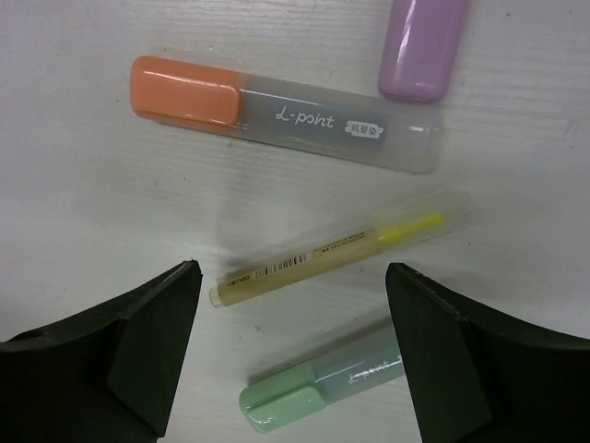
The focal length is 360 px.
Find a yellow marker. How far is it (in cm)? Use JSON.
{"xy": [308, 263], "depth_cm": 15.8}
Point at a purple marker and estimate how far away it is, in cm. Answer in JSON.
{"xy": [425, 28], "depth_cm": 11.6}
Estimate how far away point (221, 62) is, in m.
0.141
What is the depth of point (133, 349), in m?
0.092
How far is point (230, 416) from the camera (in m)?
0.199
